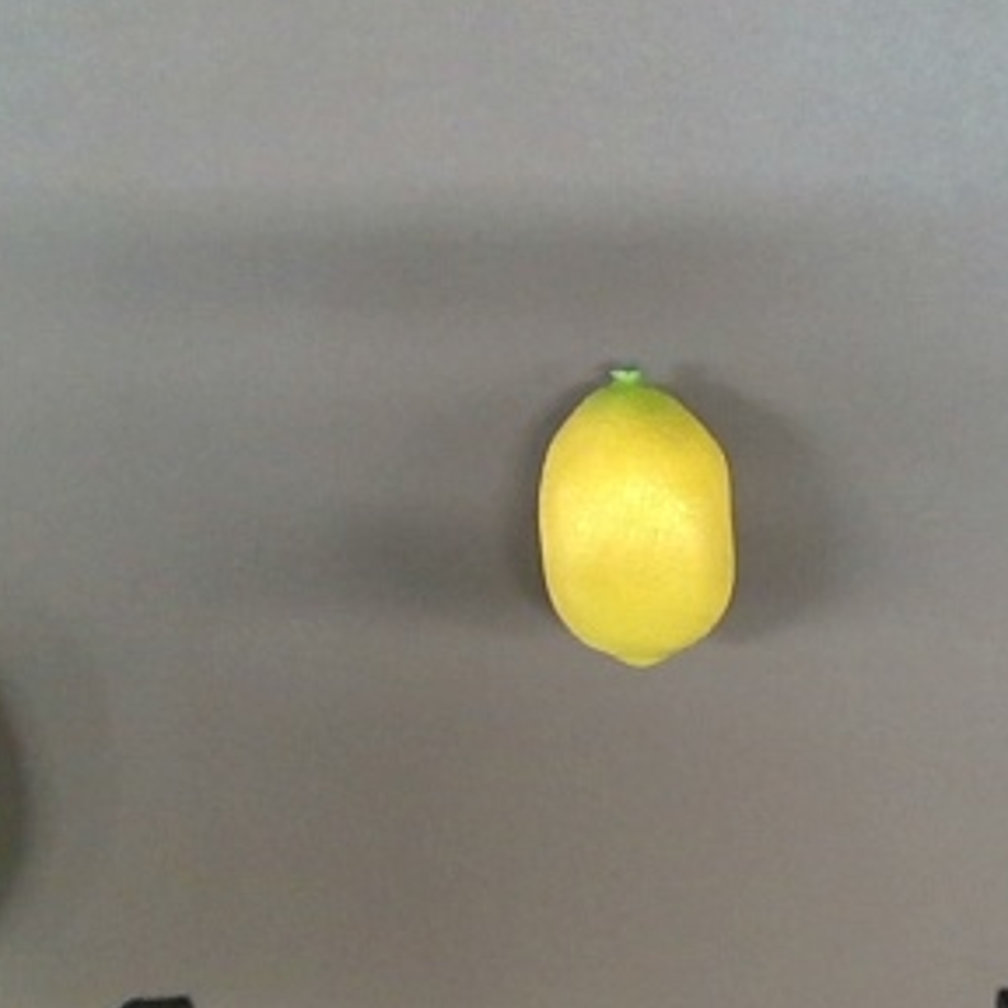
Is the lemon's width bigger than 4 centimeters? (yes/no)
Yes.
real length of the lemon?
Approximately 9.3 centimeters.
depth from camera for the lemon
Approximately 39.7 centimeters.
